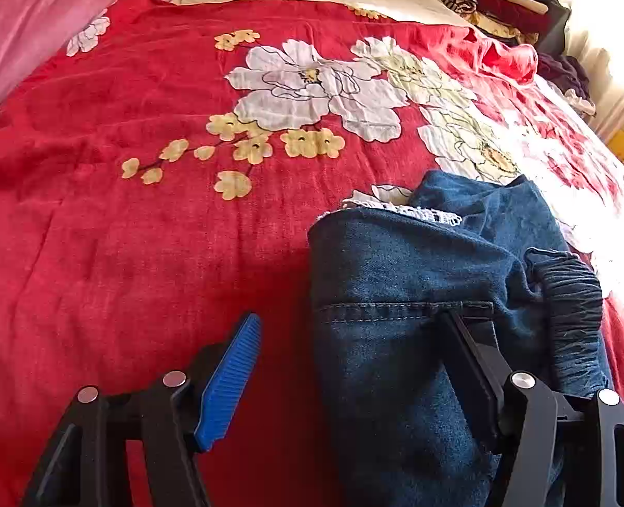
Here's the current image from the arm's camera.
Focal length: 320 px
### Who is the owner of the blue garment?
The owner of the garment cannot be determined from the photograph.

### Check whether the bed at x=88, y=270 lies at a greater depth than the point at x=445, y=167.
no

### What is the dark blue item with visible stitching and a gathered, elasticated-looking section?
It is a folded piece of denim clothing.

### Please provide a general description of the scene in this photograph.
A folded garment rests on a red fabric surface decorated with white and yellow flowers. Black mechanical gripper parts, one of them with a blue ridged pad, extend into the view from the bottom. Further fabrics and what appears to be a pale curtain are visible towards the upper right.

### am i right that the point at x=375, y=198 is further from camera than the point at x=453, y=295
yes

